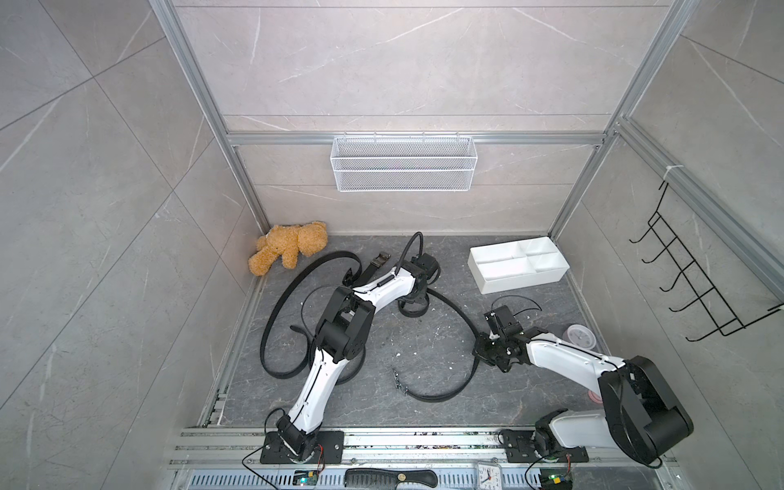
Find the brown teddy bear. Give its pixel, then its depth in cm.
(307, 239), 108.1 cm
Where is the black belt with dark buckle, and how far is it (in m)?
(356, 278), 1.073 m
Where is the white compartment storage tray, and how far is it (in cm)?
(500, 267), 108.0 cm
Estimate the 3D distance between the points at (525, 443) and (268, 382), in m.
0.712
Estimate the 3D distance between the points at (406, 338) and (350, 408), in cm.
25.6
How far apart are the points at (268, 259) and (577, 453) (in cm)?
110.8
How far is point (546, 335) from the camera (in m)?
0.633
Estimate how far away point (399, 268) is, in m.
0.734
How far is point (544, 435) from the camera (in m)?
0.661
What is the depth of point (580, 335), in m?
0.928
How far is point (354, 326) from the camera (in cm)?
58.0
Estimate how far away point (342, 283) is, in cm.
104.5
